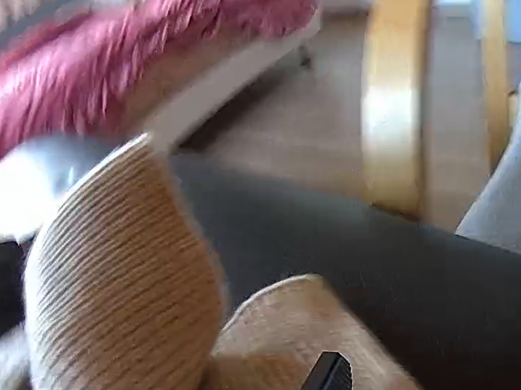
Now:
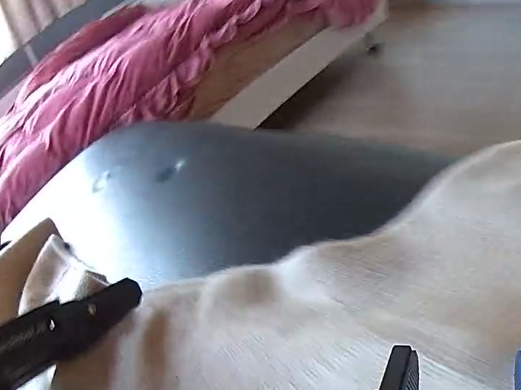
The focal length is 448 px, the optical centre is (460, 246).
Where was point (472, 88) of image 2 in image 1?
hidden
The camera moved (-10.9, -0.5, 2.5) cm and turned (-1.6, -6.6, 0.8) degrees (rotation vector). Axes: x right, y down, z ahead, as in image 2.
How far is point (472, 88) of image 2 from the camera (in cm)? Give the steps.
In image 1: hidden, so can't triangulate
Estimated depth ≈ 143.7 cm
